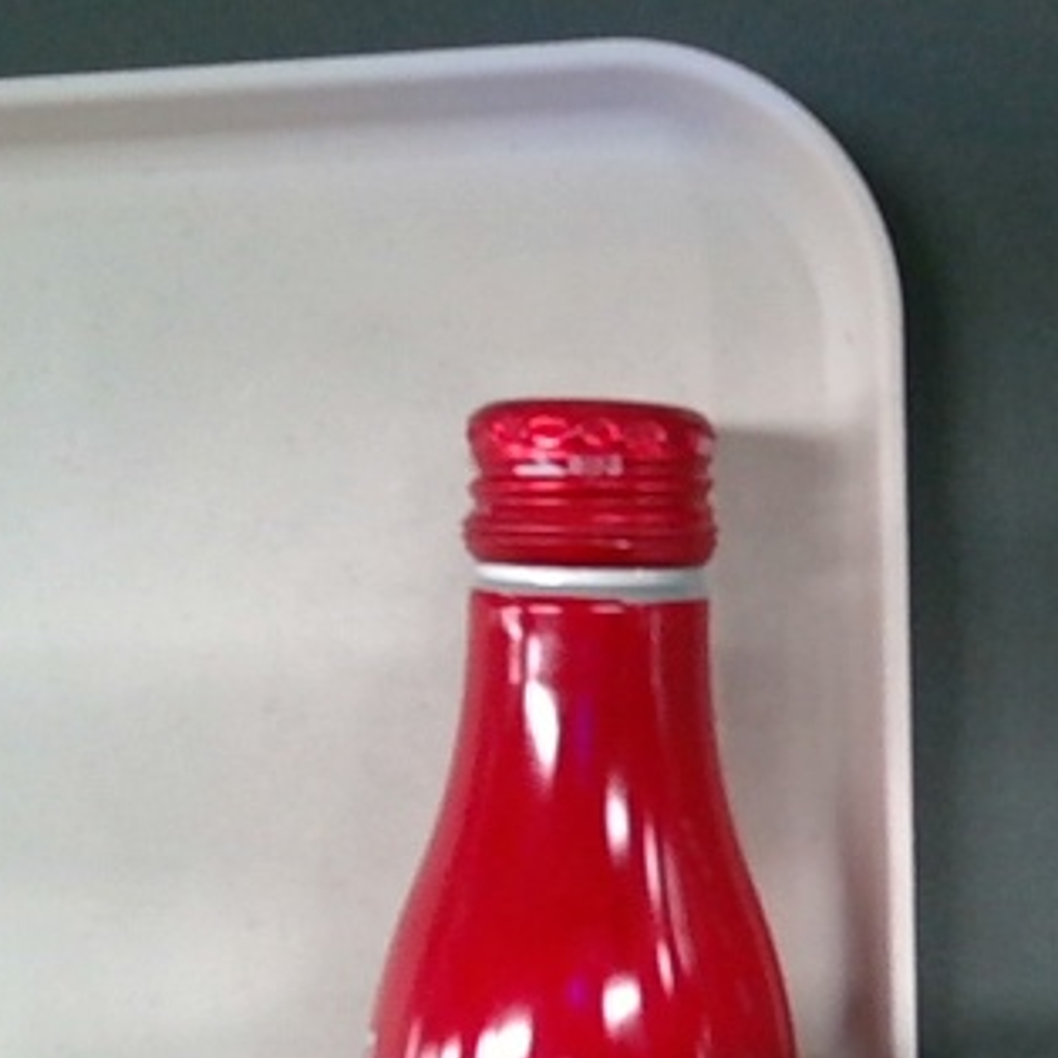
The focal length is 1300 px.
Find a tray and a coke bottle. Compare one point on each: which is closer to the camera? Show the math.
Tray: pixel (69, 594), depth ≈ 18.6 cm
Coke bottle: pixel (584, 1032), depth ≈ 13.8 cm
Comparison: 13.8 < 18.6
Answer: coke bottle
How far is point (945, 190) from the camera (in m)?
0.176
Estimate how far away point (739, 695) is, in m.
0.181
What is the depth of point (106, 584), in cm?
18.5
